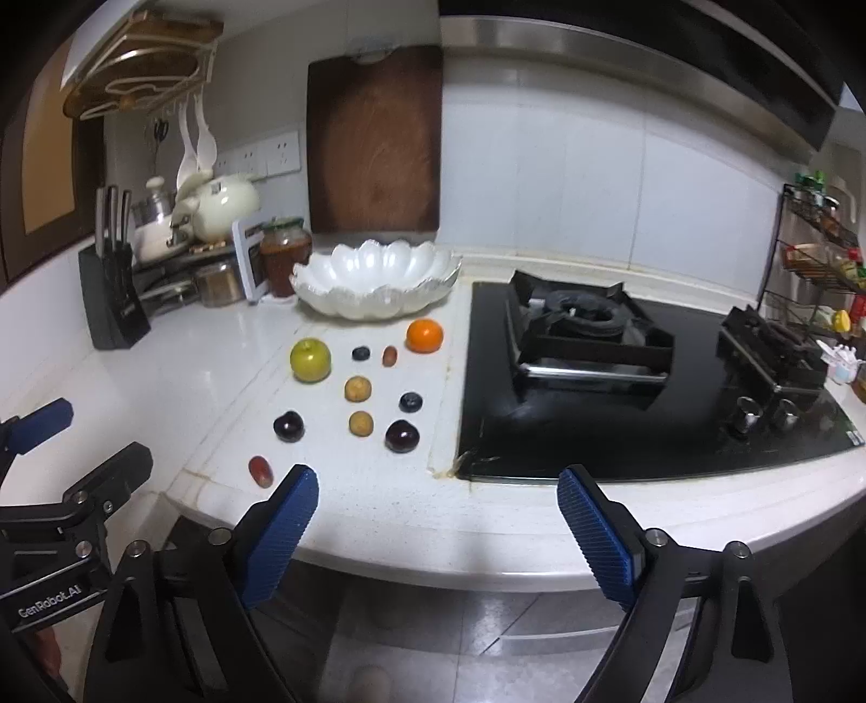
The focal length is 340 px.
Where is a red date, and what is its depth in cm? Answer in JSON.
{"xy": [260, 471], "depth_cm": 24.2}
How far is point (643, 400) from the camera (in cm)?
32.7
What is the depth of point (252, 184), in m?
0.54
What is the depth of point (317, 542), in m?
0.21
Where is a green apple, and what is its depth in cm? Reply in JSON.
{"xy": [310, 360], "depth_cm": 34.2}
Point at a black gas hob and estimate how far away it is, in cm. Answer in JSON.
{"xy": [623, 368], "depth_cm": 35.2}
